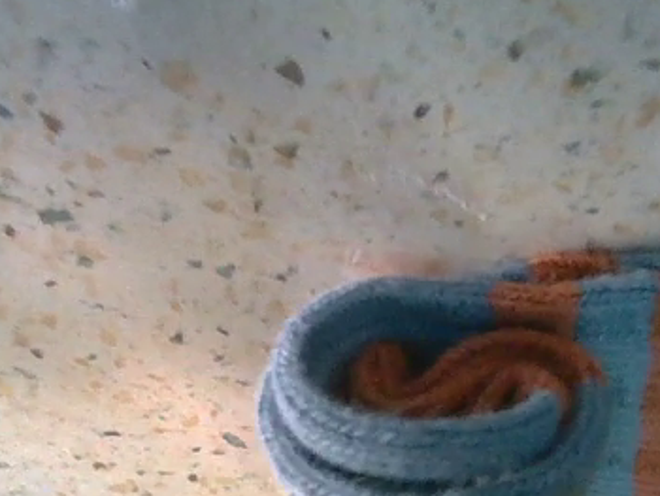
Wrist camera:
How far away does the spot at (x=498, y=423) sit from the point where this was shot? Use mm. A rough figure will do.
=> around 73 mm
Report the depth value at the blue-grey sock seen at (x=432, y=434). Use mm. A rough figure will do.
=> around 71 mm
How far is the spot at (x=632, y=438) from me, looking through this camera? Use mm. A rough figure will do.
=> around 95 mm
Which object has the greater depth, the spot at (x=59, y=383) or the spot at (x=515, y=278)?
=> the spot at (x=59, y=383)
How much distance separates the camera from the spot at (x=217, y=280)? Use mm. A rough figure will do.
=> around 94 mm
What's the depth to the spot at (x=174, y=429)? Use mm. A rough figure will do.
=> around 116 mm
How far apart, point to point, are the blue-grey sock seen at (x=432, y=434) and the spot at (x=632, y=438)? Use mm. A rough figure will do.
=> around 39 mm
